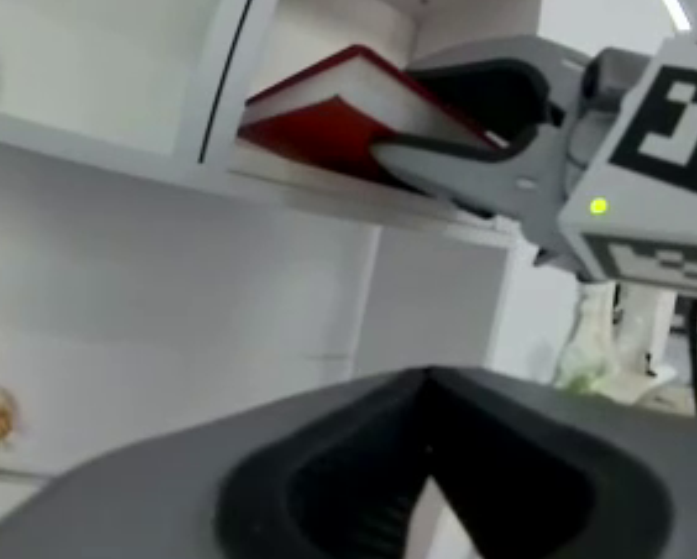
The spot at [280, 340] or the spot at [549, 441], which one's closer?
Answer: spot at [549, 441]
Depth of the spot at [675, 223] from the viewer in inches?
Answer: 3.4
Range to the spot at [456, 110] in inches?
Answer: 8.4
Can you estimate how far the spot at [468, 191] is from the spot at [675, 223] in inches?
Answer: 3.9
